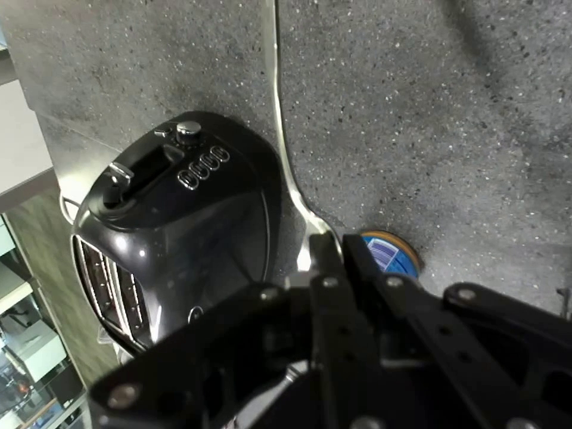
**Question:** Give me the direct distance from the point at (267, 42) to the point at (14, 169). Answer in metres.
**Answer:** 1.858 metres.

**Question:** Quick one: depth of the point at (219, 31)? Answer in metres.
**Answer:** 0.411 metres.

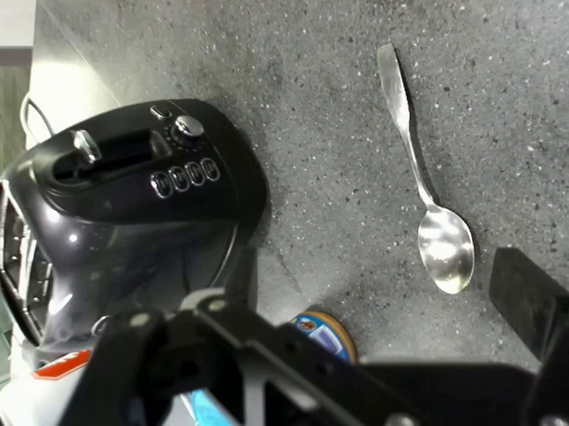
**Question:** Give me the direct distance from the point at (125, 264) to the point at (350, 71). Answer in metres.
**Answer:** 0.229 metres.

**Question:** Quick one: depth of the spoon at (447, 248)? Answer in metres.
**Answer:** 0.292 metres.

